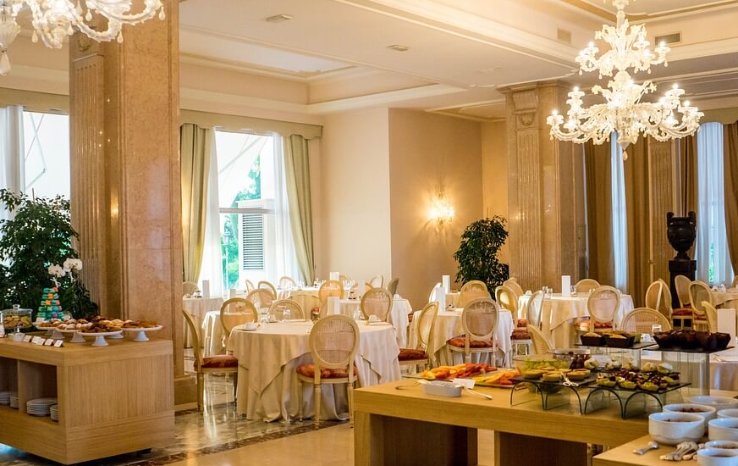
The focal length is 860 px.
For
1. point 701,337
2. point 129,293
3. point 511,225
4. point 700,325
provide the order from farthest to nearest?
point 511,225 > point 700,325 > point 129,293 > point 701,337

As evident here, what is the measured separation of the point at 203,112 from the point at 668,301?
771 centimetres

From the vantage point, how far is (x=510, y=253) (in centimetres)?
1342

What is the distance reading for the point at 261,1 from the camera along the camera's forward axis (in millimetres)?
8697

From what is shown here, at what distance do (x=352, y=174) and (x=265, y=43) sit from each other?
17.2 feet

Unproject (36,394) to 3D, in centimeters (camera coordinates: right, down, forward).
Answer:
(-260, 126, 663)

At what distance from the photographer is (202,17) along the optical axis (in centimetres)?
963

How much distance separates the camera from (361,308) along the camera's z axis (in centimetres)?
990

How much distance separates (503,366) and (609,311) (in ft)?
4.59

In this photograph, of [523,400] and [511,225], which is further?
[511,225]

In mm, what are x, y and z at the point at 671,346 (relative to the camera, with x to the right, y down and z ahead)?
(1309, 493, 3786)

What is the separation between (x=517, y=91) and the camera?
13.5 metres

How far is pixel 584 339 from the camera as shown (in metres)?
3.98

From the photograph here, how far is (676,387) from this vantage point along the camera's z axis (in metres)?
3.49

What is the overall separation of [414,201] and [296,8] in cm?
729

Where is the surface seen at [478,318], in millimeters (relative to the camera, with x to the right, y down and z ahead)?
(1195, 939, 9457)

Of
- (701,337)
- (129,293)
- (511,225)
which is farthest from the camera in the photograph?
(511,225)

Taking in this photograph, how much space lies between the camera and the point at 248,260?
15174 millimetres

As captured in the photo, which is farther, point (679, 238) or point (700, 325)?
point (679, 238)

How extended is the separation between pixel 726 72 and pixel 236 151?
7944 mm

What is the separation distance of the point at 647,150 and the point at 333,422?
10.2 m

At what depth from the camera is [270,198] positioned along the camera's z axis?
15496mm
